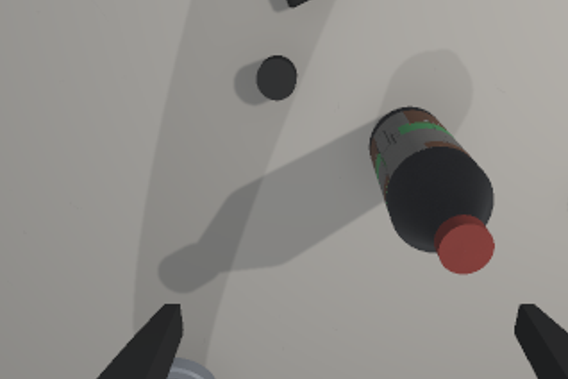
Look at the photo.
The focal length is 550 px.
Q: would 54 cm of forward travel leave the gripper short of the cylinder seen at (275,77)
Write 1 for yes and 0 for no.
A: 0
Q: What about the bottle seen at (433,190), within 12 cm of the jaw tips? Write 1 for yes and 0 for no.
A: 0
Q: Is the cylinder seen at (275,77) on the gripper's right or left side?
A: left
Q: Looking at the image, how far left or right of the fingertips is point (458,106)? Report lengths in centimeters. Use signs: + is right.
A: +10.9
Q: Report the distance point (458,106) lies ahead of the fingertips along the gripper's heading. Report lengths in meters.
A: 0.329
